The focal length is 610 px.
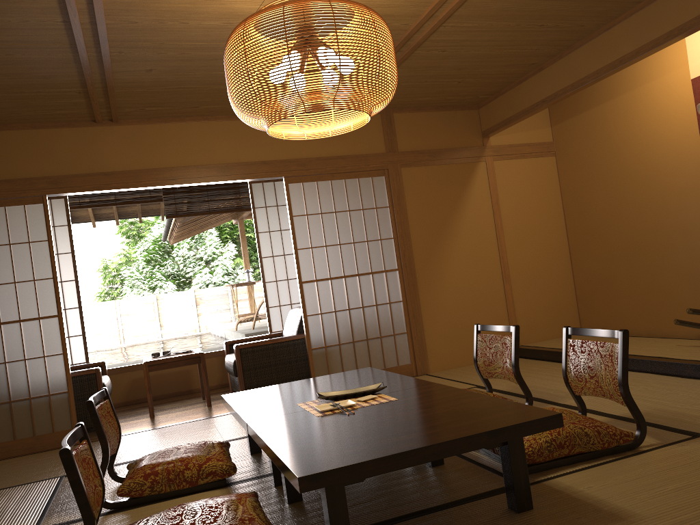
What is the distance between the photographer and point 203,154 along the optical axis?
16.7 feet

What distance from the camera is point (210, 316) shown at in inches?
497

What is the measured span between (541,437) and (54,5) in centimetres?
311

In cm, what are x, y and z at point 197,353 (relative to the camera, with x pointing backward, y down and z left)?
(-552, 72, 138)

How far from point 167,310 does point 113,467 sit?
30.6ft

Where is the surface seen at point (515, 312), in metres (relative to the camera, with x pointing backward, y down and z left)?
(-5.96, 0.37, -1.62)

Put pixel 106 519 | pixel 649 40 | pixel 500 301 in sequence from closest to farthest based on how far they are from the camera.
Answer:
pixel 106 519, pixel 649 40, pixel 500 301

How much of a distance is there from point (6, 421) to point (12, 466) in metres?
3.36

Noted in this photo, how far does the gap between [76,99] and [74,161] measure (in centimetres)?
62

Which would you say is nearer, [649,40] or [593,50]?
[649,40]

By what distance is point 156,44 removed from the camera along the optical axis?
360 centimetres

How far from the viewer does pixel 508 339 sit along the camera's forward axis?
370cm

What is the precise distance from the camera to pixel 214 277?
16421 mm

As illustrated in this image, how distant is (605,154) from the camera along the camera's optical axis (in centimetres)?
559

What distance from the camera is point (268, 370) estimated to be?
5.51 metres

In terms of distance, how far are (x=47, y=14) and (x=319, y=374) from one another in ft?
18.9

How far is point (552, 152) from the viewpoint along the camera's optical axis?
245 inches

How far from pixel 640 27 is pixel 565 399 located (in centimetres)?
252

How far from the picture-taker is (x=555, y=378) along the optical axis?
4605mm

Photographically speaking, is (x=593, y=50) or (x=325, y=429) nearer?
(x=325, y=429)

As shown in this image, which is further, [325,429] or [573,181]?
[573,181]

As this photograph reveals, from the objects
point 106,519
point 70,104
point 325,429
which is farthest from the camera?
point 70,104

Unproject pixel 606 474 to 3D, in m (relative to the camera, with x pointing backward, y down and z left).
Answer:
(-2.50, 0.83, -1.06)
